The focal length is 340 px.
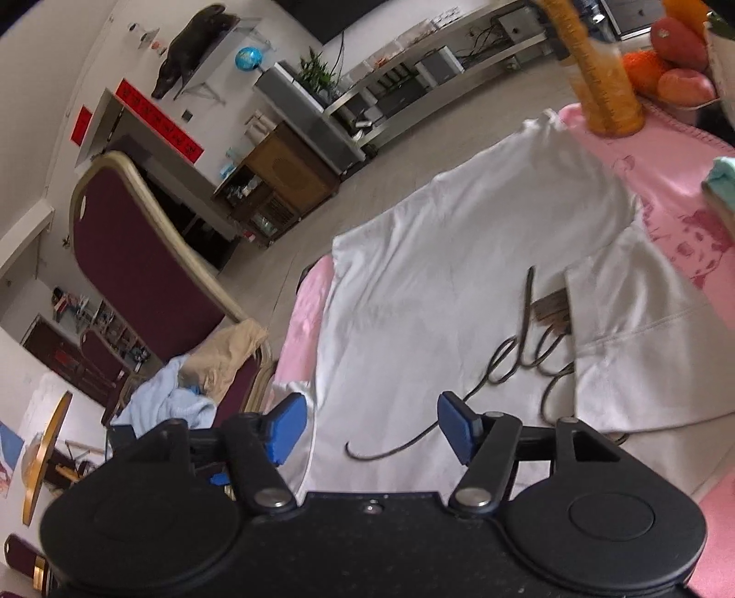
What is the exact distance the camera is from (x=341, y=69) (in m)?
1.814

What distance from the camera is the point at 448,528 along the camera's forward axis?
49 millimetres

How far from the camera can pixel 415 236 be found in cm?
46.4

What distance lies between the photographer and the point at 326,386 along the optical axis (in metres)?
0.390

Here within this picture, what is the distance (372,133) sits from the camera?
2001 millimetres

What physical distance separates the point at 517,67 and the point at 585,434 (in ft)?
7.823

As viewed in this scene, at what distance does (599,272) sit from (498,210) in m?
0.172

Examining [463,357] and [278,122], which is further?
[278,122]

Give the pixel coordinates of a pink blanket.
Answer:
(680,193)

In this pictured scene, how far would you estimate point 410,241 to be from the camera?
463mm

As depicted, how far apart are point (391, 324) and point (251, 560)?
0.346 meters

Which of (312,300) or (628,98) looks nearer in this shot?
(628,98)

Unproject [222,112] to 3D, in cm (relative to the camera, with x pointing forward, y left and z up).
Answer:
(203.9, 114.4, 155.1)

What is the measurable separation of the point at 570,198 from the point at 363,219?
1420 mm

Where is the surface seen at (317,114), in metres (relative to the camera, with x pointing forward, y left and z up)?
(1.911, 0.374, 1.323)

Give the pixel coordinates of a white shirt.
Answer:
[437,276]

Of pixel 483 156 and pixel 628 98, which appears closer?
pixel 628 98

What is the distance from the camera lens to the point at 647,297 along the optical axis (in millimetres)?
192

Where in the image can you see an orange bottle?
[602,78]

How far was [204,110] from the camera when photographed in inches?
79.63
